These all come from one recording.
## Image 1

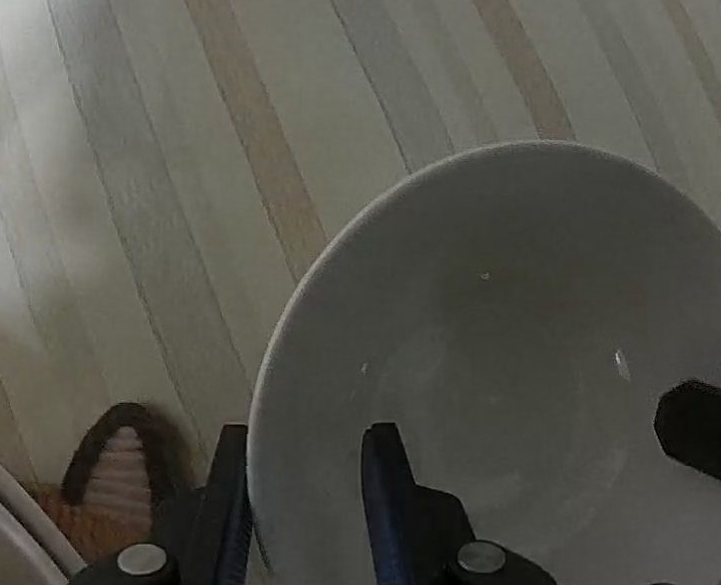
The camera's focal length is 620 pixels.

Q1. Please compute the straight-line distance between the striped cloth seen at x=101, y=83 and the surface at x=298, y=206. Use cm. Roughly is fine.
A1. 7 centimetres

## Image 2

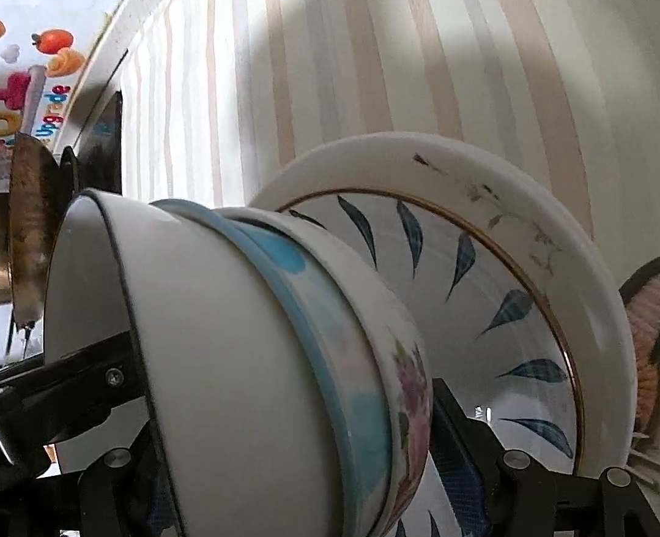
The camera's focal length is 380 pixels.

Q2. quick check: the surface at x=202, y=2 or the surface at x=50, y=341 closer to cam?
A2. the surface at x=50, y=341

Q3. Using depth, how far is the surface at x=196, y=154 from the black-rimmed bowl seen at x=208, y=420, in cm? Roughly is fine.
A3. 25 centimetres

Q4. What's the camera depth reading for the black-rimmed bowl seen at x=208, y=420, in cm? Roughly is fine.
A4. 5 centimetres

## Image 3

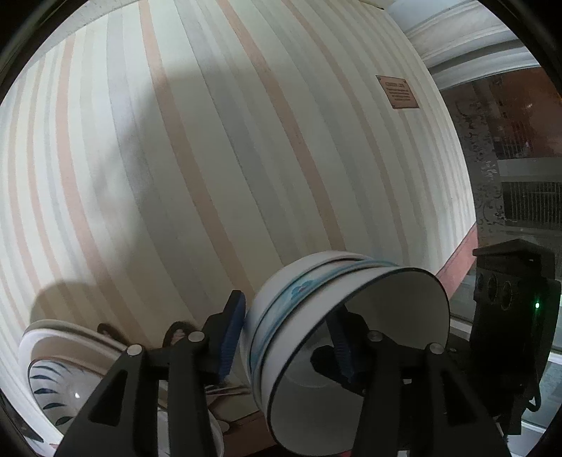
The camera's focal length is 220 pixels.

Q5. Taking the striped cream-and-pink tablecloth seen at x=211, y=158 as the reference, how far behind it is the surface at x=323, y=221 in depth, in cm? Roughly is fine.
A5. 4 centimetres

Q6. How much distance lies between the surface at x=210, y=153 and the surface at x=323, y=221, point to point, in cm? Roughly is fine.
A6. 11 centimetres

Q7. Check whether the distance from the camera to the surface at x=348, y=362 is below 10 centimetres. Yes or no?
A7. yes

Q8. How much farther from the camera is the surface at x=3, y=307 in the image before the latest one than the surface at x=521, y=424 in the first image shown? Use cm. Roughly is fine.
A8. 49 centimetres

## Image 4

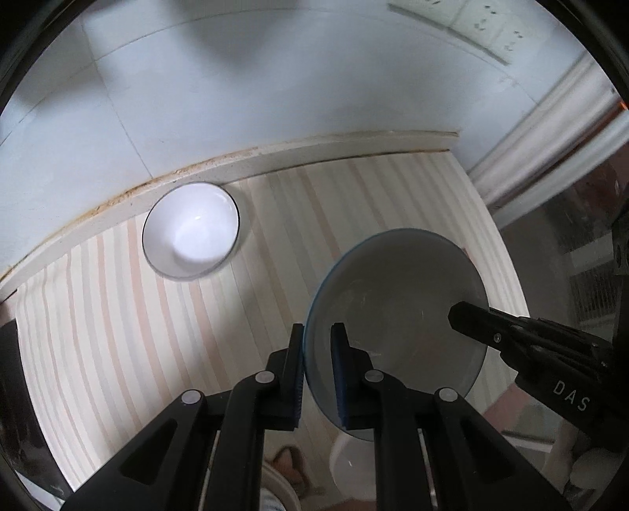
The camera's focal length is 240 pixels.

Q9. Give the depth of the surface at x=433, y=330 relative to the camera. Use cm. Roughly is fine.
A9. 14 centimetres

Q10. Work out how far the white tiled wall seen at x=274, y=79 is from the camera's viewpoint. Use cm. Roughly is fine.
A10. 19 centimetres

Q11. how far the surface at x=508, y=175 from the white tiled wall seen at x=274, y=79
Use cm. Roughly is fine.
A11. 44 centimetres

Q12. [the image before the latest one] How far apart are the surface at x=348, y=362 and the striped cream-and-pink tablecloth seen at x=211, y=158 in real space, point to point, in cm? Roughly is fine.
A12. 15 centimetres

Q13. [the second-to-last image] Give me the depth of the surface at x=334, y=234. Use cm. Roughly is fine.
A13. 18 centimetres

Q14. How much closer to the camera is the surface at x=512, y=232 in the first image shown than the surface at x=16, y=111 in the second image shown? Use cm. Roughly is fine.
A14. 32 centimetres

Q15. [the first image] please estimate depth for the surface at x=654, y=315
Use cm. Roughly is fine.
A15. 13 centimetres

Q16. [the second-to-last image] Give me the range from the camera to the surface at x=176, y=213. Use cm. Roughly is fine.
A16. 14 centimetres

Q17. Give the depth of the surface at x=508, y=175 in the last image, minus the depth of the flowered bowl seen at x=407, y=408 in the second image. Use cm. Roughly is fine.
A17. 25 centimetres

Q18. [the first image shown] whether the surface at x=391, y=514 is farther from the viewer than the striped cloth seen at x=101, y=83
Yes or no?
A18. no

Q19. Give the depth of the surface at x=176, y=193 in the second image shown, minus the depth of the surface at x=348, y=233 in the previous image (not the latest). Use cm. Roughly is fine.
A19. 10 centimetres

